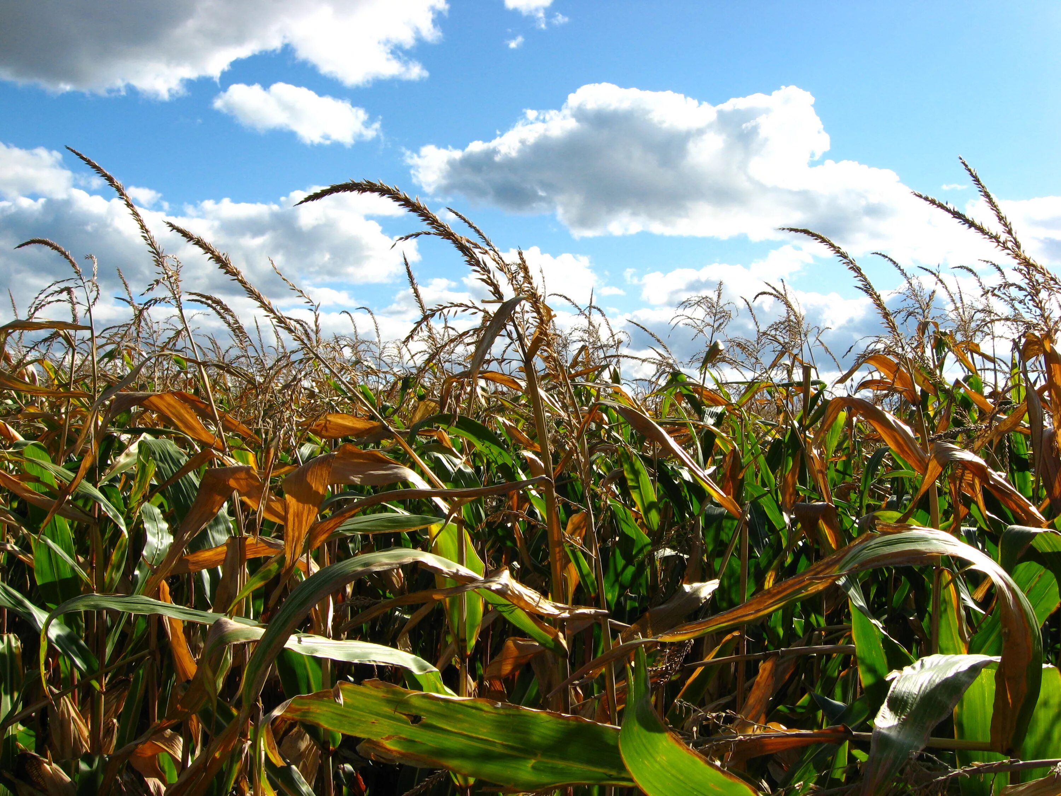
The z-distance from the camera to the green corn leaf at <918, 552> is 1020 mm.
